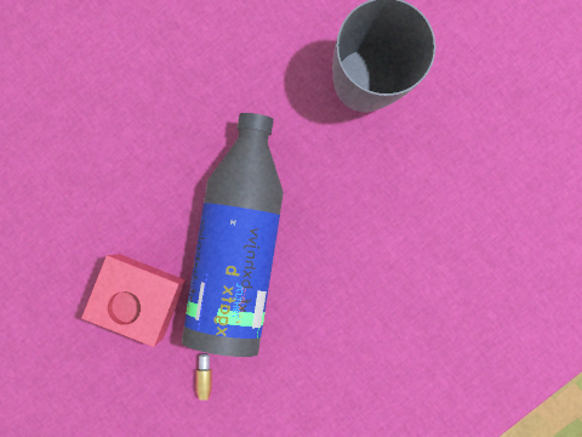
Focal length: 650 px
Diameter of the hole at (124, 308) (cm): 2.8
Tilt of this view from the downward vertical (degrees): 3
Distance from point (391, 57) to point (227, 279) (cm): 24.8
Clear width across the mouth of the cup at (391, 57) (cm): 7.1
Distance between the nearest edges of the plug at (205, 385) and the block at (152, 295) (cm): 3.5
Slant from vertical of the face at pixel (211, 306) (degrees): 71
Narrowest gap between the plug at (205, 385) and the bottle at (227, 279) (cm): 1.2
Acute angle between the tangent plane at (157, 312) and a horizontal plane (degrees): 0
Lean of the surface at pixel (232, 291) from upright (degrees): 83
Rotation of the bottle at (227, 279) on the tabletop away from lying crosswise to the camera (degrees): 81
